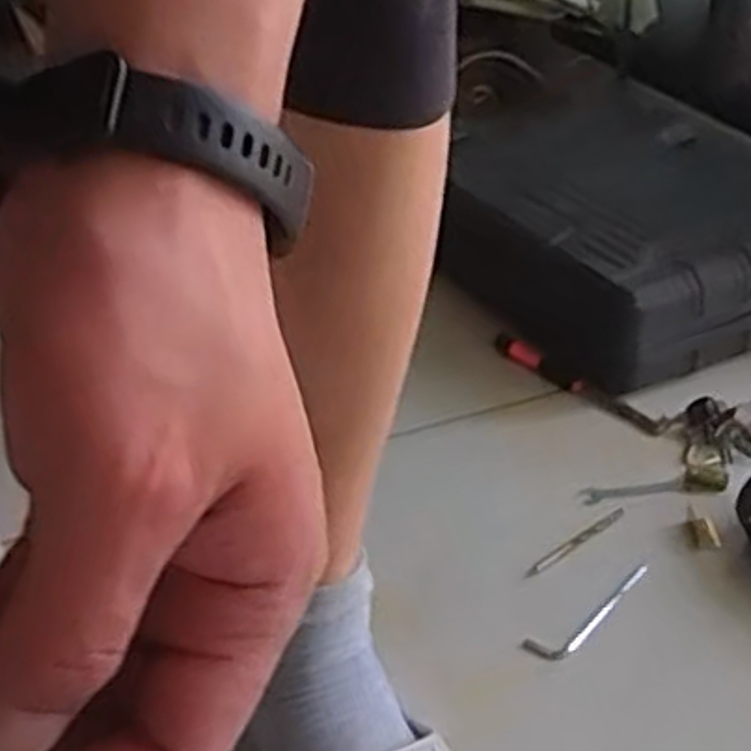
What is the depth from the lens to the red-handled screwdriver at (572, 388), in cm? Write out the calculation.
Edge pixels: (494, 339), (663, 434)
Physical size across the view ~ 16.2 cm
Apparent size = sqrt((663 - 494)**2 + (434 - 339)**2) = 194 px
Focal length ~ 1100 px
Distance from the camera = focal length * physical size / apparent size = 1100 * 16.2 / 194 = 91.9 cm
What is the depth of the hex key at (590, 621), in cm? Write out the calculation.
Edge pixels: (522, 651), (648, 570)
Physical size across the view ~ 9.5 cm
Apparent size = sqrt((648 - 522)**2 + (651 - 570)**2) = 150 px
Distance from the camera = focal length * physical size / apparent size = 1100 * 9.5 / 150 = 69.7 cm
